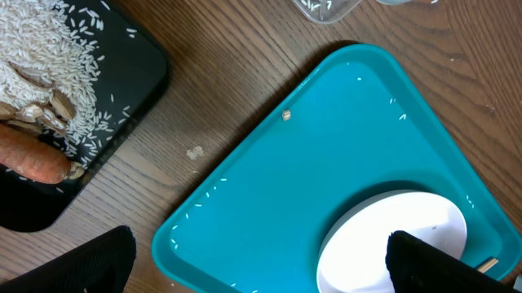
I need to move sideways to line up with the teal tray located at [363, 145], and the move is 0.103 metres right.
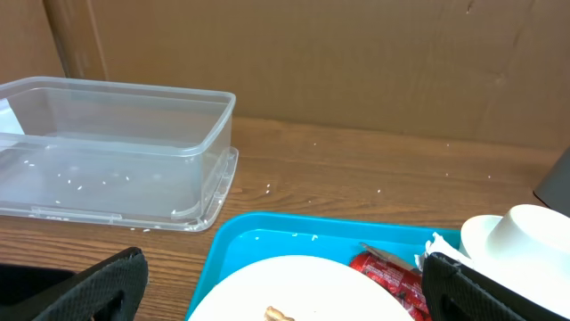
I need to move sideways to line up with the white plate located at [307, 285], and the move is 0.020 metres right.
